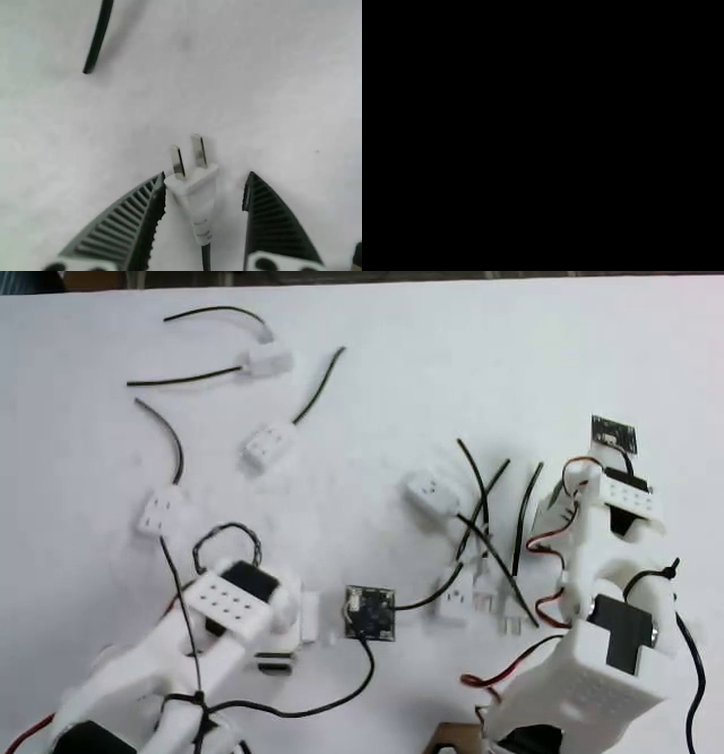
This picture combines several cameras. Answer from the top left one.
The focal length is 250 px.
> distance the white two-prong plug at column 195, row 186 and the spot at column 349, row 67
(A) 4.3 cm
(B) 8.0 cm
B
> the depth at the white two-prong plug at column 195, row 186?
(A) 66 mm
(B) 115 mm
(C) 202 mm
B
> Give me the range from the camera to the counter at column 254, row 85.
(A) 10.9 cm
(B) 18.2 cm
A
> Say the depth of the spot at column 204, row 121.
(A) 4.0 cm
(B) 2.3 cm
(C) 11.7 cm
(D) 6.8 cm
C
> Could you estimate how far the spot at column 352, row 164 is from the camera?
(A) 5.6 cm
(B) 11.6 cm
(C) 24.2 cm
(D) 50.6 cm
B
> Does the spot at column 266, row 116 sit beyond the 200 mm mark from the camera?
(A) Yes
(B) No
B
